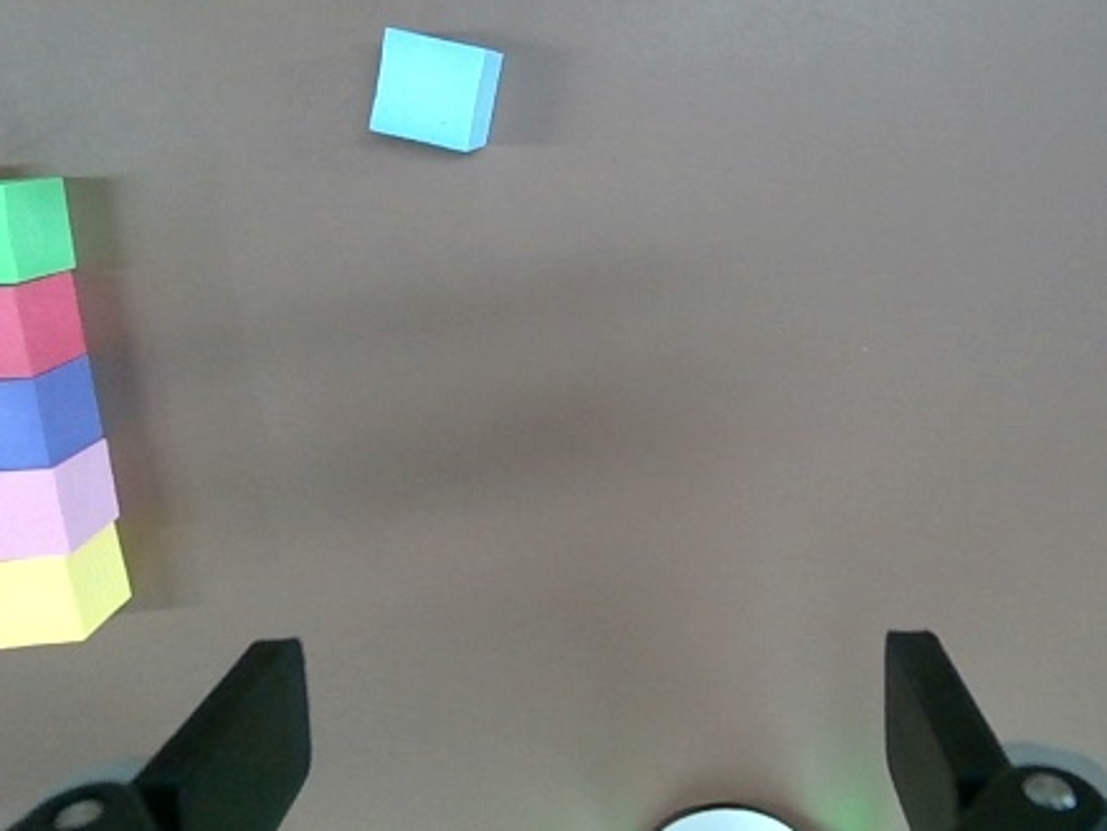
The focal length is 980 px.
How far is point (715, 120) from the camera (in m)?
0.633
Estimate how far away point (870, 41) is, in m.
0.622
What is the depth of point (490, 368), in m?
0.667
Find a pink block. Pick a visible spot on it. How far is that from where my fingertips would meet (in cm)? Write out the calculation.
Where the fingertips would meet: pixel (597, 652), depth ≈ 16.4 cm
Pink block: pixel (29, 513), depth ≈ 62.8 cm
Ahead = object depth − fingertip depth = 62.8 − 16.4 = 46.4 cm
Right of the fingertips ≈ -39.8 cm
Down from the fingertips ≈ 8.1 cm
Distance = √(ahead² + right² + down²) = √(46.4² + (-39.8)² + 8.1²) = 61.7 cm
